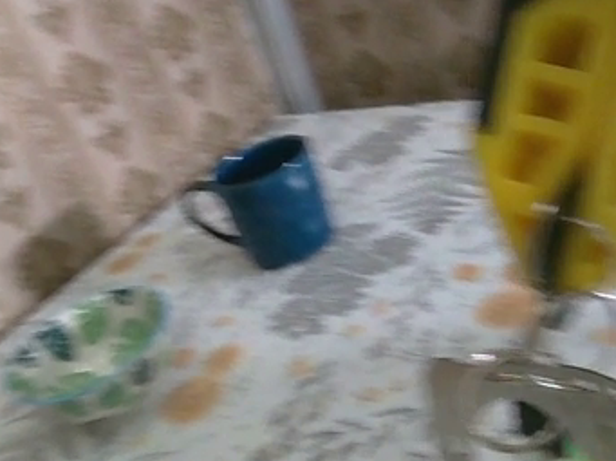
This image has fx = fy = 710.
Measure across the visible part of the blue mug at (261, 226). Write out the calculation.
Real span ≈ 10.7 cm
Endpoints: (235, 155), (277, 269)
Span in the image = √((277 − 235)² + (269 − 155)²) = 121 px
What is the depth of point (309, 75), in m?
0.958
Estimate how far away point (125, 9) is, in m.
0.774
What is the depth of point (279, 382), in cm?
46.7
